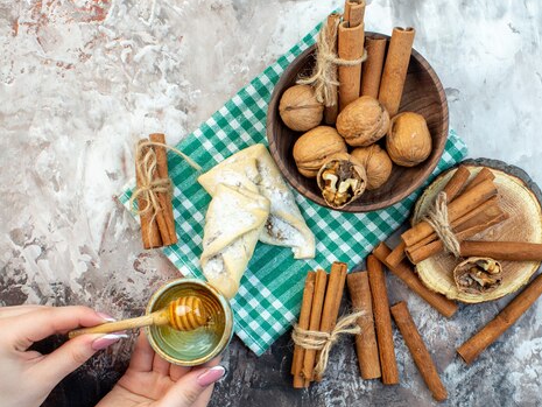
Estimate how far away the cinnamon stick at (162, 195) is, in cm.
67.3
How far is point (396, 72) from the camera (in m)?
0.63
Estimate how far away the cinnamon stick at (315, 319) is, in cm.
67.6
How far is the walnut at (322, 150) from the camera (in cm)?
62.7
